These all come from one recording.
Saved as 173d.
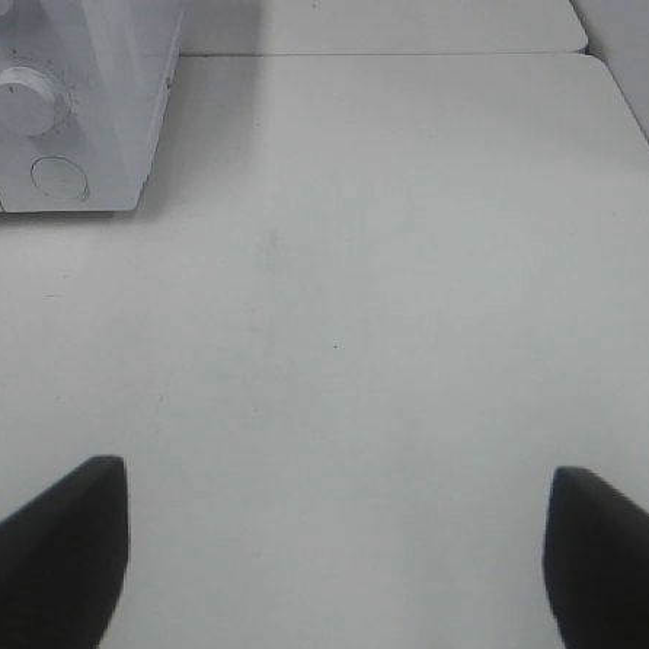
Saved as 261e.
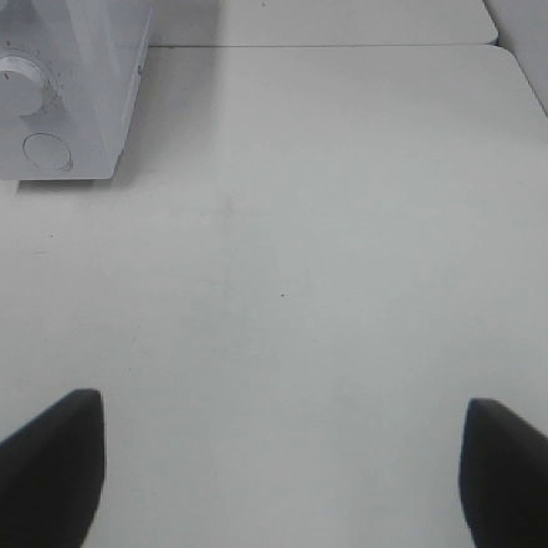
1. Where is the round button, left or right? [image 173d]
left
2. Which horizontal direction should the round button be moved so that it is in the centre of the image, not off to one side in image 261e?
right
